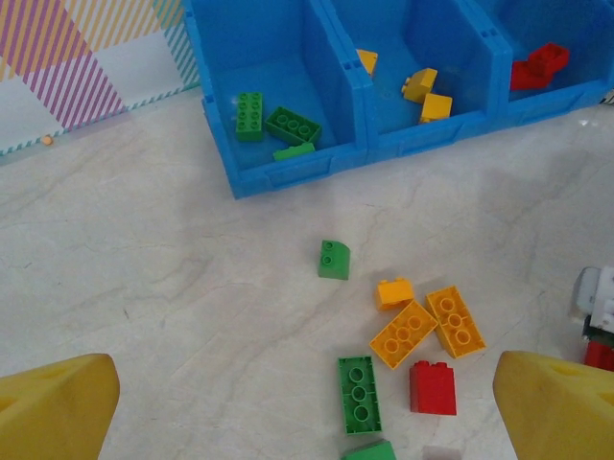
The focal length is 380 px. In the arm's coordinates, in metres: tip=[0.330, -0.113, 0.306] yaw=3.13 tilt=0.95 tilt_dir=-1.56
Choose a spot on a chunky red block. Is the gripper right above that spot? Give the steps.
Chunky red block: at (432, 380)
Spot straight below the gripper: (311, 416)
Error right in the image ~ 0.106 m
Error up in the image ~ 0.025 m
Image right, in the arm's axes = (cos(yaw), sin(yaw)) = (cos(3.13), sin(3.13)) = (-1.000, 0.012)
Image up, in the arm's axes = (-sin(yaw), cos(yaw)) = (-0.012, -1.000)
Move = error right * image right + error up * image up = 0.106 * (-1.000, 0.012) + 0.025 * (-0.012, -1.000) = (-0.106, -0.024) m
New position = tip + move = (0.330, -0.113) + (-0.106, -0.024) = (0.224, -0.137) m
Distance to move = sqrt((-0.106)**2 + (-0.024)**2) = 0.109 m
Lined up (within 0.02 m)? 0.109 >= 0.02, so no
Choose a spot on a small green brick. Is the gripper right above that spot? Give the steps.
Small green brick: at (250, 105)
Spot straight below the gripper: (311, 416)
Error right in the image ~ -0.070 m
Error up in the image ~ 0.352 m
Image right, in the arm's axes = (cos(yaw), sin(yaw)) = (cos(3.13), sin(3.13)) = (-1.000, 0.012)
Image up, in the arm's axes = (-sin(yaw), cos(yaw)) = (-0.012, -1.000)
Move = error right * image right + error up * image up = -0.070 * (-1.000, 0.012) + 0.352 * (-0.012, -1.000) = (0.066, -0.353) m
New position = tip + move = (0.330, -0.113) + (0.066, -0.353) = (0.396, -0.466) m
Distance to move = sqrt(0.066**2 + (-0.353)**2) = 0.359 m
Lined up (within 0.02 m)? 0.359 >= 0.02, so no
